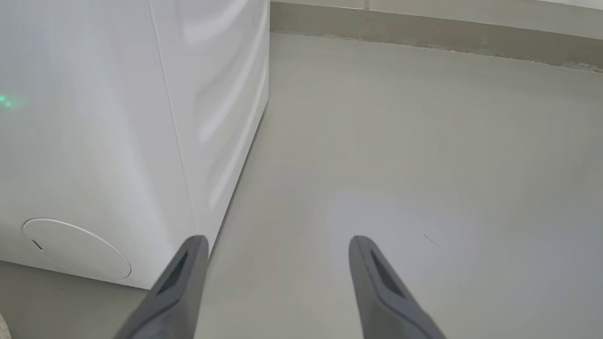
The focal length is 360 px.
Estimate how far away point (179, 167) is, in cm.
28.2
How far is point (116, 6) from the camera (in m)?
0.17
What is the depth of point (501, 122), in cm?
61.0
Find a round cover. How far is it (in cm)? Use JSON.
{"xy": [77, 248], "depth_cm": 33.2}
